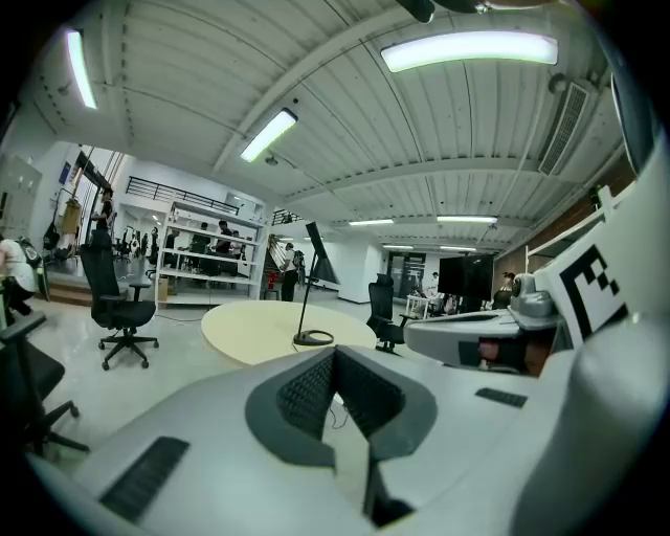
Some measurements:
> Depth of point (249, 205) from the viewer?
7.859 m
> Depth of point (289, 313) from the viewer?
1.107 m
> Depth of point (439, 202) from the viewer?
3.018 m
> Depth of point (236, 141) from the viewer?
1.720 m
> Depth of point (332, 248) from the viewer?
6.432 m
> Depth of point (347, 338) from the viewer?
0.837 m
